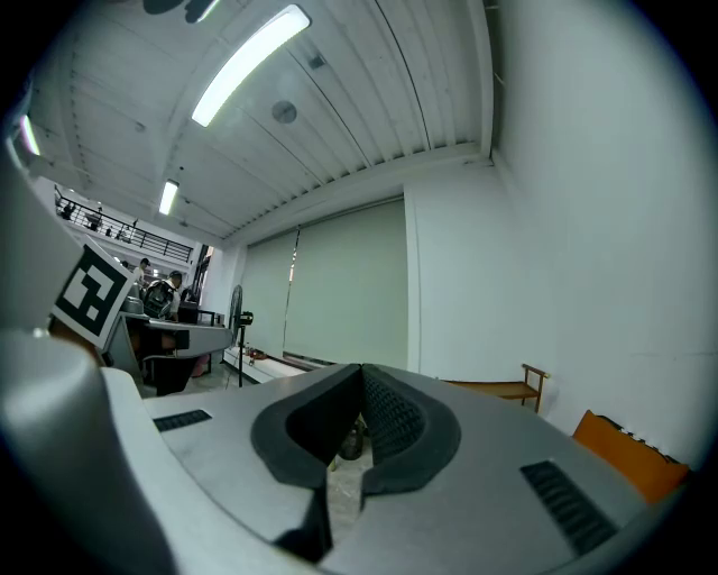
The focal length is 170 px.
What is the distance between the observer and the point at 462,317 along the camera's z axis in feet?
4.03

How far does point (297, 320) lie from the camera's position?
230.8cm

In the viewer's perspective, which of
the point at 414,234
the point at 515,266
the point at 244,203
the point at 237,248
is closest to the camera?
the point at 515,266

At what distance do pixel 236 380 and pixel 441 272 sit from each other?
3330 mm

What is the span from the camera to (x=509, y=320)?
1046 millimetres

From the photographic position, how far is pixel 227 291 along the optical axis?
11.025 ft

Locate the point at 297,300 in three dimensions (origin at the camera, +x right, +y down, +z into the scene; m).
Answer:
(-0.857, 0.266, 2.391)

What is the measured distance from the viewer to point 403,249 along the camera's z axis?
178.5 cm

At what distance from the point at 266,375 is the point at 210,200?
3226mm

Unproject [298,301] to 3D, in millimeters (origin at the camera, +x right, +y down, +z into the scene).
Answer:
(-835, 280, 2374)

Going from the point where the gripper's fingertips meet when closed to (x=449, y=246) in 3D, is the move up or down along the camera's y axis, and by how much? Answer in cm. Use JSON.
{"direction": "up", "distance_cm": 37.1}

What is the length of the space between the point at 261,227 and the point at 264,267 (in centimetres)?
78.8

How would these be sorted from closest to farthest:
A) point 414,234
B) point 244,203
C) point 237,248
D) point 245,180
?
point 414,234 < point 245,180 < point 244,203 < point 237,248

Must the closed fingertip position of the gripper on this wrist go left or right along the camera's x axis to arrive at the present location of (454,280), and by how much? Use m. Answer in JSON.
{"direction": "right", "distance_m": 0.832}

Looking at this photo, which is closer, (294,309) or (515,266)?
(515,266)

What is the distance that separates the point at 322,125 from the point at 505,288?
2314 mm

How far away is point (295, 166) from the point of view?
6.423 feet

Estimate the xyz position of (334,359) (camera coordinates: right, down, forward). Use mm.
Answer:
(-259, 918, 1897)

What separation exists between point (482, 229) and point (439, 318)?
88.2 cm

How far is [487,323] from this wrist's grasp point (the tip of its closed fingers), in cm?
147.9

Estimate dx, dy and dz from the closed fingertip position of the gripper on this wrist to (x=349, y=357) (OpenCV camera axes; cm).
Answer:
(-7.6, 79.4, 170.7)

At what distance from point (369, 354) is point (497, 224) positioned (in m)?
1.77

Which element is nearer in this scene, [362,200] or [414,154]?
[414,154]

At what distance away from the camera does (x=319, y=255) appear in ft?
7.83

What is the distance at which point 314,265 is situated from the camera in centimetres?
238.2

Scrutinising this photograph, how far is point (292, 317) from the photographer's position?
2.38 m

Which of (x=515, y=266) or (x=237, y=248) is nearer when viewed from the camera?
(x=515, y=266)
